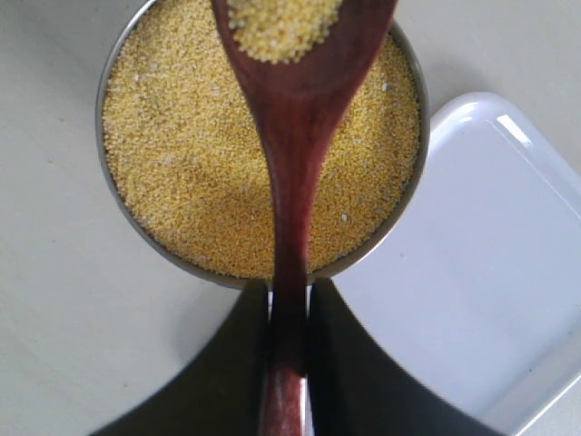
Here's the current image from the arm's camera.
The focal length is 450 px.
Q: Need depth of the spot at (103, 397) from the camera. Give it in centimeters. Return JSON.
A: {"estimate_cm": 29.3}
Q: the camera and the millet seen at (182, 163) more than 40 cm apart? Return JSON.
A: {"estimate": false}
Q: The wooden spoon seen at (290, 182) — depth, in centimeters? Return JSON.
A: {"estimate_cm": 10.7}
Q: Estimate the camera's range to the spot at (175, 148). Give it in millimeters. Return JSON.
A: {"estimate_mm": 218}
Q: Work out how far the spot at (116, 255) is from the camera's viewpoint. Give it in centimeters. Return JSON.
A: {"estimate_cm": 28.0}
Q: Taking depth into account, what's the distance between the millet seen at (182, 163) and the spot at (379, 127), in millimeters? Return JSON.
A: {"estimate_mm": 98}
